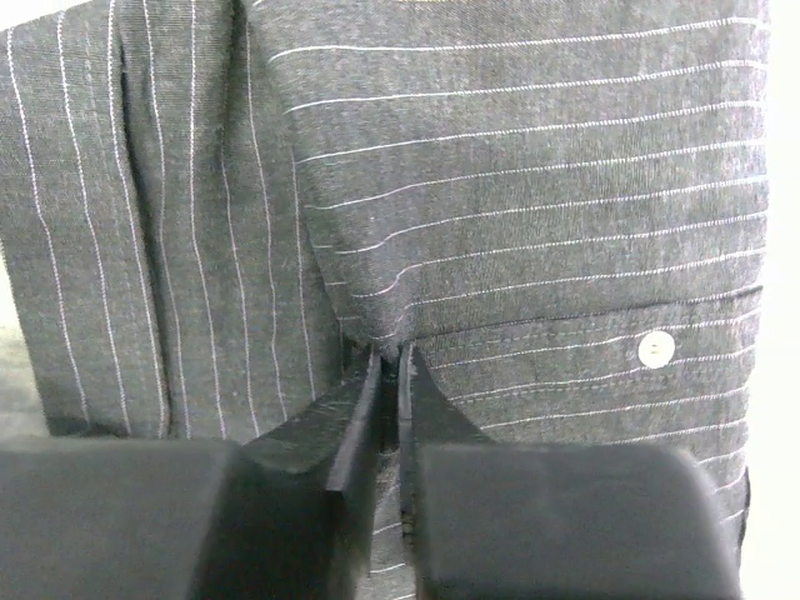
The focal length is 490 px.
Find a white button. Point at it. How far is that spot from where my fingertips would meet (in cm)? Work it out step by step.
Where the fingertips would meet: at (392, 358), depth ~ 14.9 cm
White button: at (655, 349), depth ~ 15.7 cm
Ahead = object depth - fingertip depth = 15.7 - 14.9 = 0.8 cm
Right of the fingertips ~ 8.4 cm
Down from the fingertips ~ -0.2 cm
Total distance = sqrt(ahead**2 + right**2 + down**2) = sqrt(0.8**2 + 8.4**2 + (-0.2)**2) = 8.4 cm
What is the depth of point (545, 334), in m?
0.15
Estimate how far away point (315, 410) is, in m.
0.10
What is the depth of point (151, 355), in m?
0.15
